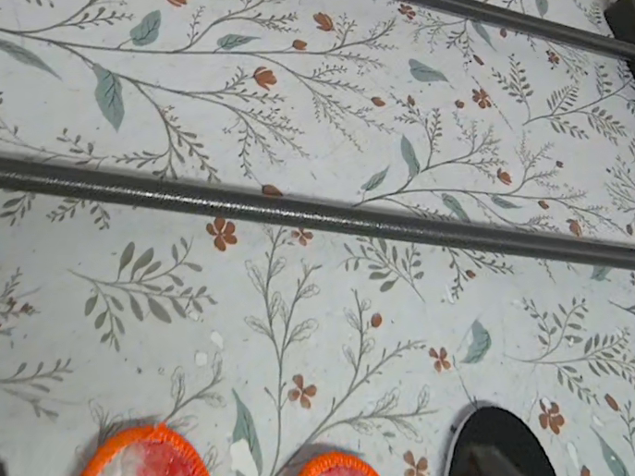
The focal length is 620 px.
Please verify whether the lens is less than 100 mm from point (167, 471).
no
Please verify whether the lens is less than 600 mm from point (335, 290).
yes
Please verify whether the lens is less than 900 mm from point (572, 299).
yes
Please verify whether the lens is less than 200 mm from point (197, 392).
no
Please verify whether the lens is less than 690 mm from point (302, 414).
yes
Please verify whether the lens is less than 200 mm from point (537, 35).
no
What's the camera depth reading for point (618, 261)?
405 mm
